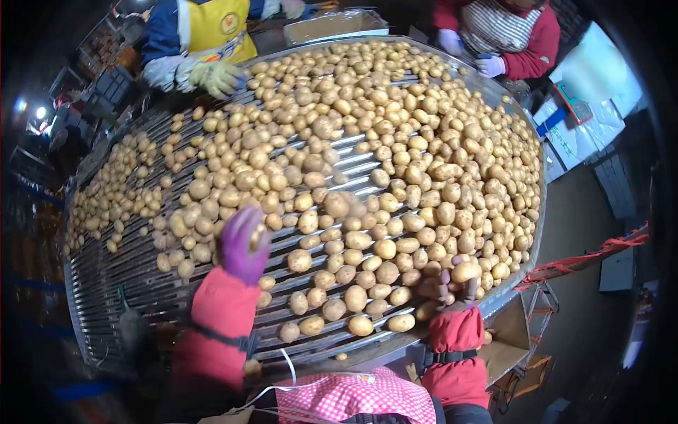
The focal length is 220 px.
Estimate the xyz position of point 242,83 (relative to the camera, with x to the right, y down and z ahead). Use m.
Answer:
(-0.259, -0.369, 0.486)

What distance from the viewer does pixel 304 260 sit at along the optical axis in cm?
44.6

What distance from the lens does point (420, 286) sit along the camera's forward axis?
0.440 m

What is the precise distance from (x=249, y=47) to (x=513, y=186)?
103.6cm

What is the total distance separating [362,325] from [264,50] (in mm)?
1373

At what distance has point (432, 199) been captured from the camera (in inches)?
18.86

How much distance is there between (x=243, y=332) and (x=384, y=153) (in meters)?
0.499

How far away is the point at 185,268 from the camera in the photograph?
1.442 feet

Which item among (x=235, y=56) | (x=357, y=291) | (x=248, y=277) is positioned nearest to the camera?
(x=248, y=277)

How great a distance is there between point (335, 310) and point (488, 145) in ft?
1.904

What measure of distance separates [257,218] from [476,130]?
56.7 cm

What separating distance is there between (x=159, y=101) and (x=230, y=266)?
2.354 ft

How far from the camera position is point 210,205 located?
1.435ft

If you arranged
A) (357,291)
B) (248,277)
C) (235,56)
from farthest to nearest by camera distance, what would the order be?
1. (235,56)
2. (357,291)
3. (248,277)

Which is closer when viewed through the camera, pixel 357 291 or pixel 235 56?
pixel 357 291

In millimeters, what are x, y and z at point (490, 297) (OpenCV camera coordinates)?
(385, 201, 411)

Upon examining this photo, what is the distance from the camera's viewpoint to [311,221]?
473 mm

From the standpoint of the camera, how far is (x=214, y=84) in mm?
437

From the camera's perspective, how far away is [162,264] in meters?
0.432

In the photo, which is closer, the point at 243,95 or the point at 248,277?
the point at 248,277

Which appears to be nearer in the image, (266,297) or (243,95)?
(266,297)

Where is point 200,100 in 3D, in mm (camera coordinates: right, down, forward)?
(-453, -390, 553)

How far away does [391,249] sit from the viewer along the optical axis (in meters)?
0.458
